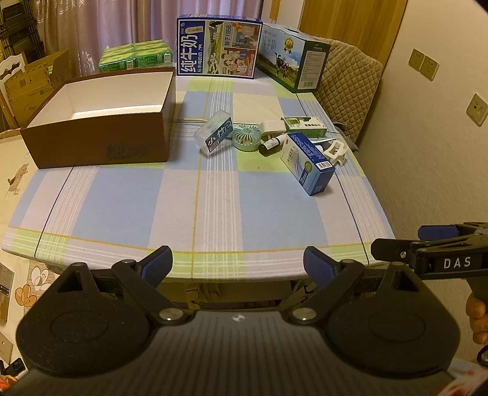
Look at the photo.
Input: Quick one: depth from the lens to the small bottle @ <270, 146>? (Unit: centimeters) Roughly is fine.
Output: Around 48cm.
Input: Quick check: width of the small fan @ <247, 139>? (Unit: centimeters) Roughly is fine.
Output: Around 6cm.
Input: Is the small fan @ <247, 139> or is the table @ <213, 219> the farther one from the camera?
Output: The small fan.
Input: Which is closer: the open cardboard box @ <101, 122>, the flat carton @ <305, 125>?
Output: The open cardboard box.
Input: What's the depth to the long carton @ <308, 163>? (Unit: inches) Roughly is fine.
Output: Around 16in.
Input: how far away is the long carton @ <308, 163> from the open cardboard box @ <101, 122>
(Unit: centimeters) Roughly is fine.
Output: Around 39cm.
